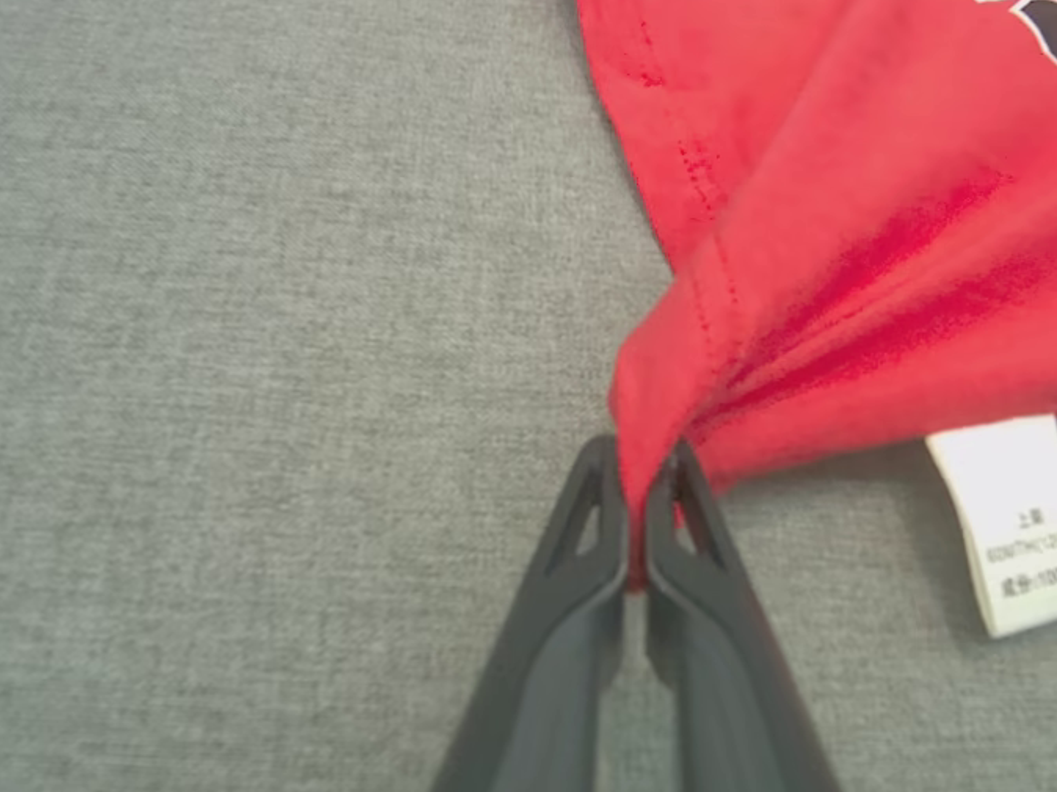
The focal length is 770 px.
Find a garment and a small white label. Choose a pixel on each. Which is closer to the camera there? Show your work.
Garment: at (1046, 184), depth ~ 17.8 cm
Small white label: at (1006, 466), depth ~ 12.7 cm
Depths: 12.7 < 17.8
Closer: small white label
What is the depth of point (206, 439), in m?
0.12
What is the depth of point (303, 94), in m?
0.16
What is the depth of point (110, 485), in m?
0.11
